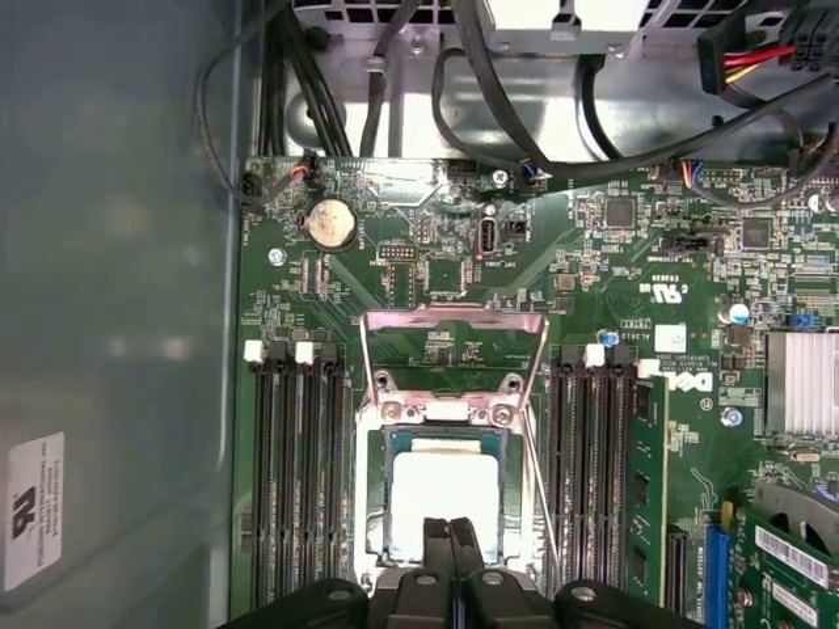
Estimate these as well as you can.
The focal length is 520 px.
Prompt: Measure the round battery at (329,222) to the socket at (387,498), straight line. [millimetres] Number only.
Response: 118

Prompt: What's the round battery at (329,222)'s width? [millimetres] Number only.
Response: 22

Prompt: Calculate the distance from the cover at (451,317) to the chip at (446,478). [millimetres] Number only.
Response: 67

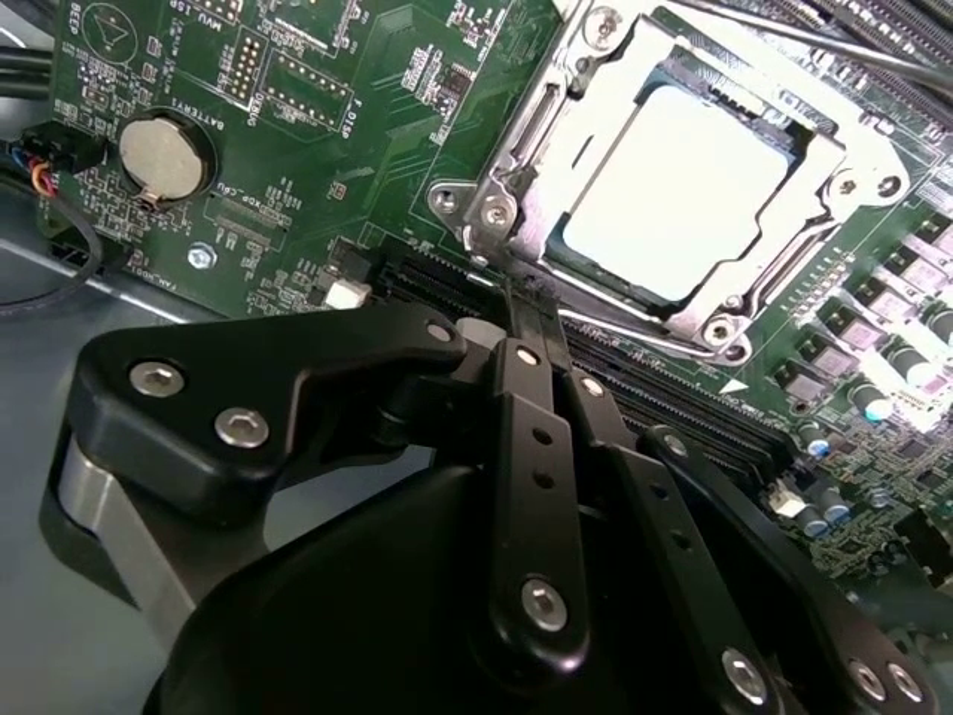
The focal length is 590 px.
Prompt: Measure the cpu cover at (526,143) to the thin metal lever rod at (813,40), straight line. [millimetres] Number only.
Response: 65

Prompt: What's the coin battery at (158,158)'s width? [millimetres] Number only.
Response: 23

